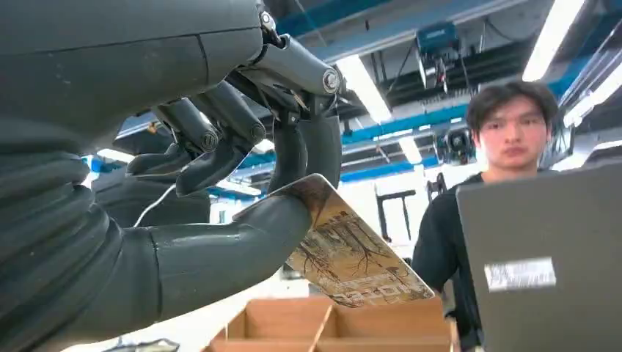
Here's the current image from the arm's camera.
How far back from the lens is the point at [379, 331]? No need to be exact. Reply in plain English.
The point at [379, 331] is at a depth of 25 cm.
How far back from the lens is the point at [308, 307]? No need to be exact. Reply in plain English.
The point at [308, 307] is at a depth of 29 cm.
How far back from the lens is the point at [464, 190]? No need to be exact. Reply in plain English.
The point at [464, 190] is at a depth of 34 cm.
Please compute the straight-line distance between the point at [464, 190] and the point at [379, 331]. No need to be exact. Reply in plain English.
The direct distance between the point at [464, 190] and the point at [379, 331] works out to 18 cm.
